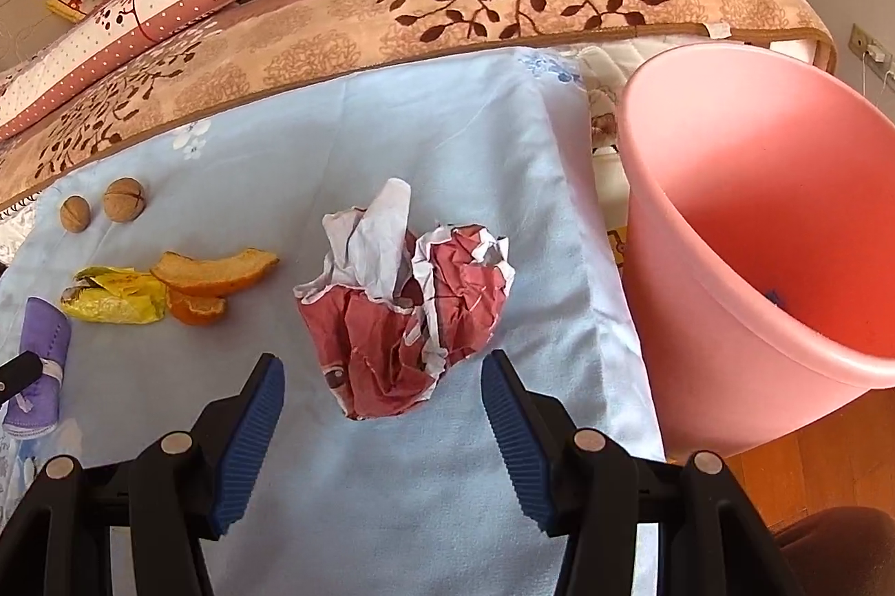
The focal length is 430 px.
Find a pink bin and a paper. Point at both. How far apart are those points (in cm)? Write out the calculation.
Pink bin: pixel (734, 160), depth ≈ 22.2 cm
Paper: pixel (394, 310), depth ≈ 14.8 cm
Offset across the image ≈ 26.2 cm
Depth offset = 22.2 − 14.8 = 7.4 cm
Distance = √(offset across the image² + depth offset²) = √(26.2² + 7.4²) = 27.2 cm
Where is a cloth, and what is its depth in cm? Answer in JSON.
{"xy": [383, 552], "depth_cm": 11.8}
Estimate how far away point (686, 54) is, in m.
0.18
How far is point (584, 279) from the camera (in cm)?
14.9
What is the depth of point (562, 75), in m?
0.25
